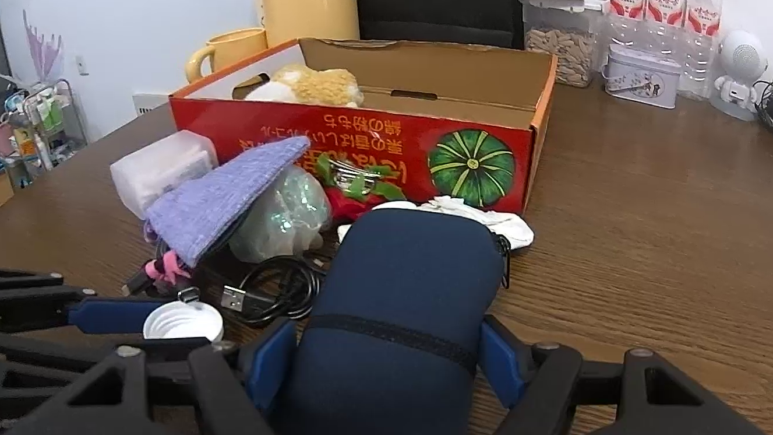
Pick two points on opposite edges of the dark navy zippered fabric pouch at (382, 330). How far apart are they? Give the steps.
Physical size ≈ 5.5 cm
Edges: (310, 314), (478, 353)
Apparent size = √((478 - 310)² + (353 - 314)²) = 172 px
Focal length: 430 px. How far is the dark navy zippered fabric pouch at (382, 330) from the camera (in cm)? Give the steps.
Depth = focal length × physical size / apparent size = 430 × 5.5 / 172 = 13.8 cm
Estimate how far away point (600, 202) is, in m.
0.313
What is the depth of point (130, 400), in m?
0.066
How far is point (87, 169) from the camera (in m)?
0.430
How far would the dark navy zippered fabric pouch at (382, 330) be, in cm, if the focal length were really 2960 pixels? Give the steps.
Depth = focal length × physical size / apparent size = 2960 × 5.5 / 172 = 94.7 cm
